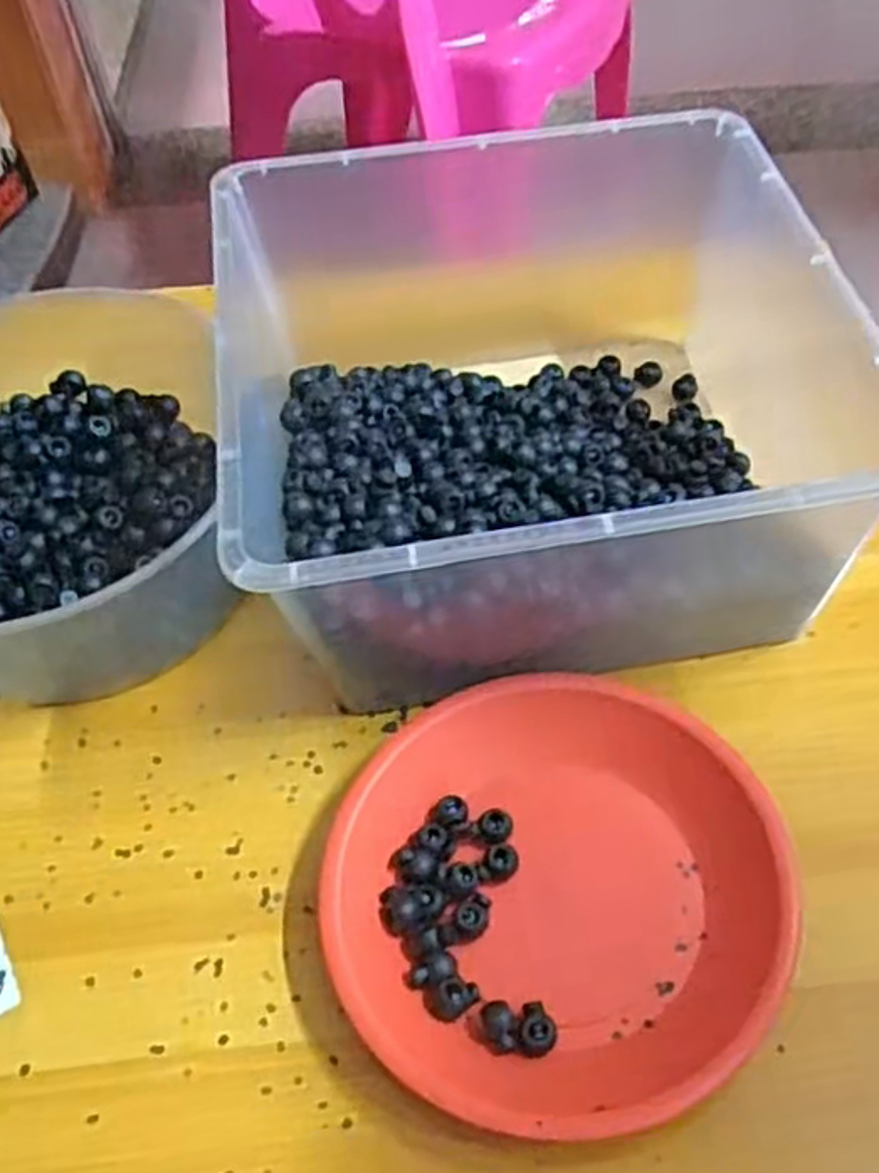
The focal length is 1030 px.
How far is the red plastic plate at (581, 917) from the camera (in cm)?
45.4
